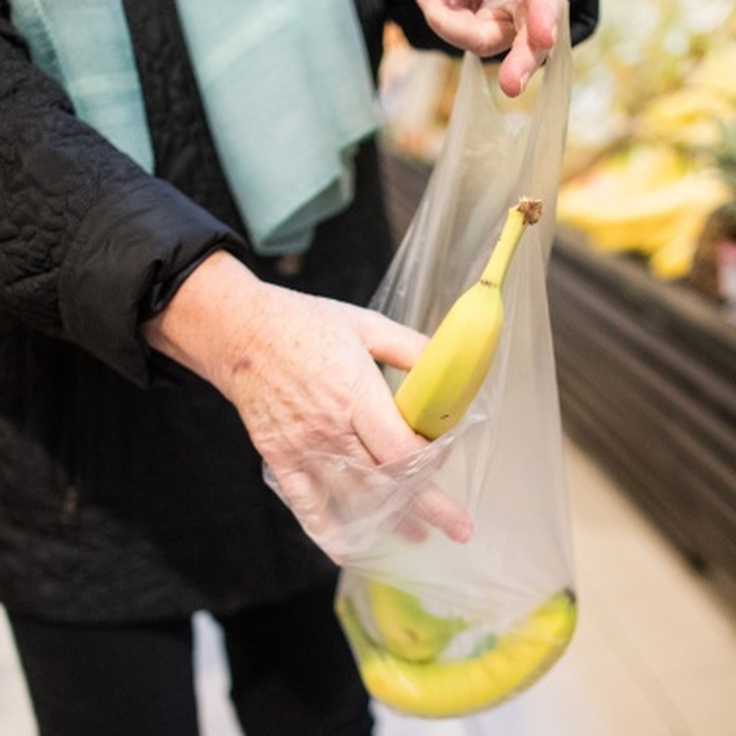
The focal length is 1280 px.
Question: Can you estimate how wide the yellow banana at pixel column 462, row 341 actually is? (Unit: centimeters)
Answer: 3.2 cm.

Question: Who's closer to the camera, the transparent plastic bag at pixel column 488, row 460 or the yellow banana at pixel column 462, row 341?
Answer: The yellow banana.

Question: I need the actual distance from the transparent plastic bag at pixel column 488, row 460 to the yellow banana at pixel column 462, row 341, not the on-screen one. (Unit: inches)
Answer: 5.6 in.

